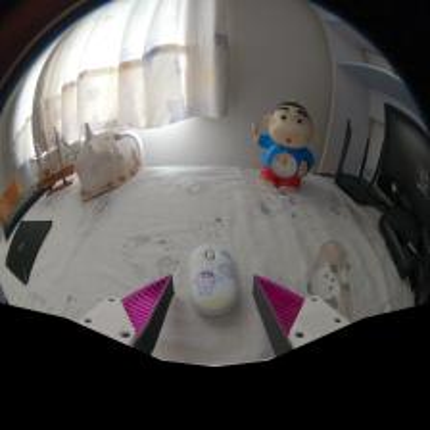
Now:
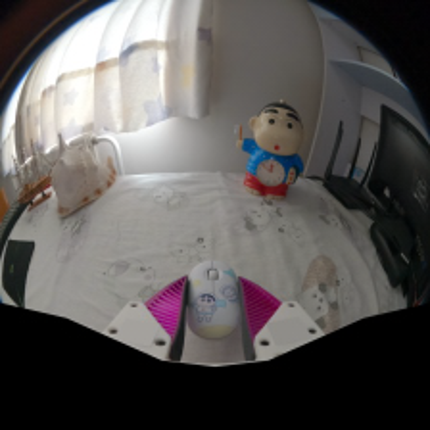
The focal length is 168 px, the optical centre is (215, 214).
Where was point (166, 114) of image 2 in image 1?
[187, 113]
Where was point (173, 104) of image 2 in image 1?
[194, 105]
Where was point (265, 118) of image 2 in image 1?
[278, 115]
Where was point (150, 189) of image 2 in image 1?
[172, 178]
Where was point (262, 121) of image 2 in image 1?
[275, 118]
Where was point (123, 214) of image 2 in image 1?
[147, 197]
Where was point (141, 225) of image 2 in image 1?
[163, 206]
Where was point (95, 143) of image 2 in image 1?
[117, 138]
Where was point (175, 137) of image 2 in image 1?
[195, 135]
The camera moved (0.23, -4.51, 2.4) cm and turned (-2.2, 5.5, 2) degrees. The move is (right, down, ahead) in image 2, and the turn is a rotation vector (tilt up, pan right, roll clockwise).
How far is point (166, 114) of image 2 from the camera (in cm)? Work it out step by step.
Same point in image 1: (187, 113)
Lens distortion: too large to triangulate
Depth ≈ 50.1 cm
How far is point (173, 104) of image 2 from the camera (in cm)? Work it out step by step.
Same point in image 1: (194, 105)
Lens distortion: too large to triangulate
Depth ≈ 48.6 cm
